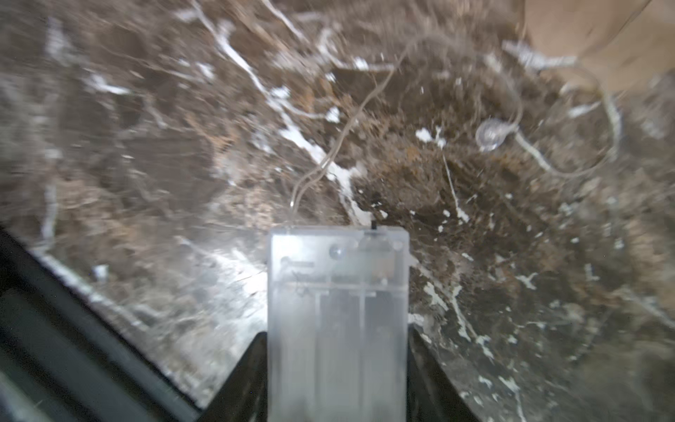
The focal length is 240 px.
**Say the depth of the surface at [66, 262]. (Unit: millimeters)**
154 millimeters

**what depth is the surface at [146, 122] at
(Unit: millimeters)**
161 millimeters

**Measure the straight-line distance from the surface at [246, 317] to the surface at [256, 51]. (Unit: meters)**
0.169 meters

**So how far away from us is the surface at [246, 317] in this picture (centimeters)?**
15.2 centimeters

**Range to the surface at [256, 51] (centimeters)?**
16.5 centimeters

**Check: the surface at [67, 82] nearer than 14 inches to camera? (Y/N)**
Y

